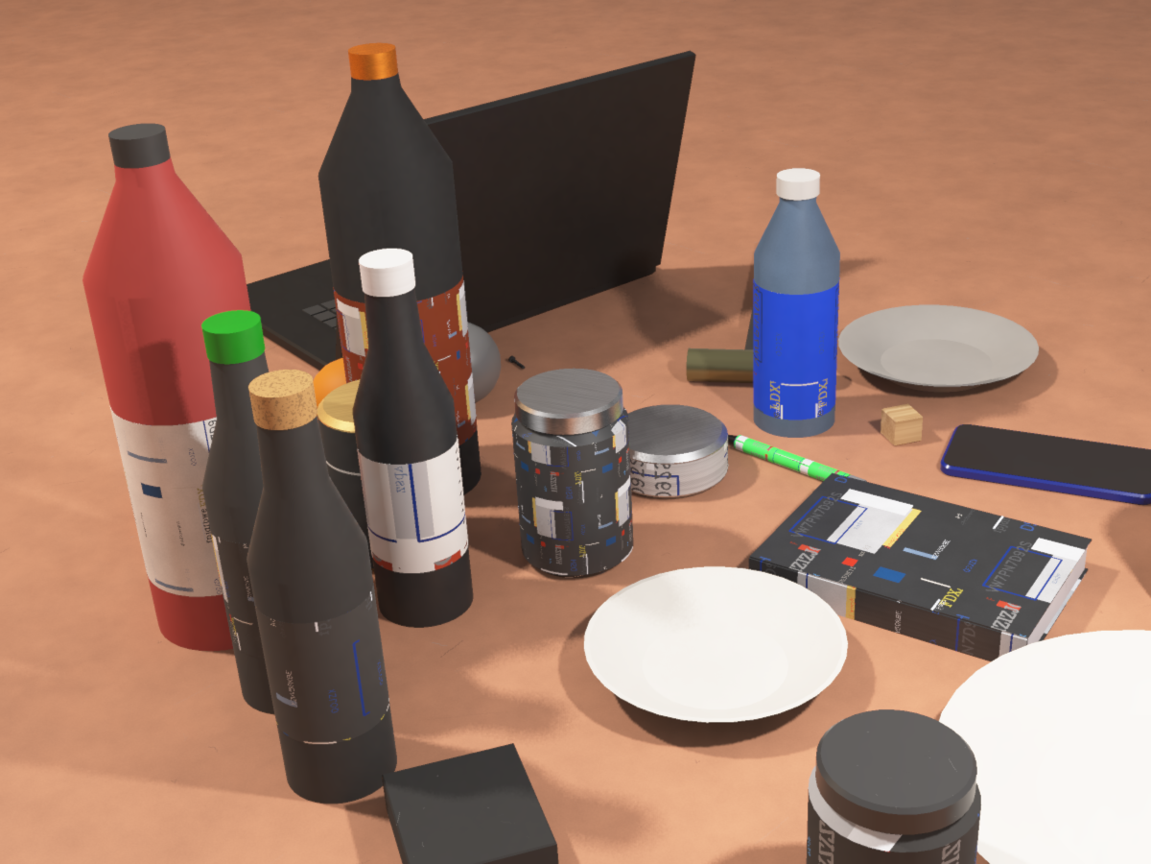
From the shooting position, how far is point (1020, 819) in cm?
74.1

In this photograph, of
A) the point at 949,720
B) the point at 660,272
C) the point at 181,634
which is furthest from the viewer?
the point at 660,272

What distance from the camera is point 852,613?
90.9cm

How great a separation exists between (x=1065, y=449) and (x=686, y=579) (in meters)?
0.321

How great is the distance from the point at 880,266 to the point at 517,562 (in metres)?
0.580

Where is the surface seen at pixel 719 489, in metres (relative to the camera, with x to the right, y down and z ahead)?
(0.101, 0.040, 1.057)

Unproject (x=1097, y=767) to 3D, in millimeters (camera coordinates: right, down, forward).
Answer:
(270, 173, 778)

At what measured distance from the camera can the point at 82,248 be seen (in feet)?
5.126

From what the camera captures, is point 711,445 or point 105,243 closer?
point 105,243

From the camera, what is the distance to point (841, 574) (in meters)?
0.914

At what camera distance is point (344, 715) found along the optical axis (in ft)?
2.512

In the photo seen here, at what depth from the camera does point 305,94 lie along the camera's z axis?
2.058 m

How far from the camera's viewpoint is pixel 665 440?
3.450ft

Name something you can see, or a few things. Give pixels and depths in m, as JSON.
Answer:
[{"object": "pen", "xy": [784, 458], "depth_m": 1.074}, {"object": "bottle", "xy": [316, 607], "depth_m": 0.732}]

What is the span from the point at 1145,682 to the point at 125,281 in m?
0.597

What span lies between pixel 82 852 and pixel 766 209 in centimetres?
101.1

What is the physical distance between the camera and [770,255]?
1.064 metres

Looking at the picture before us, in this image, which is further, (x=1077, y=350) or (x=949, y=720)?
(x=1077, y=350)
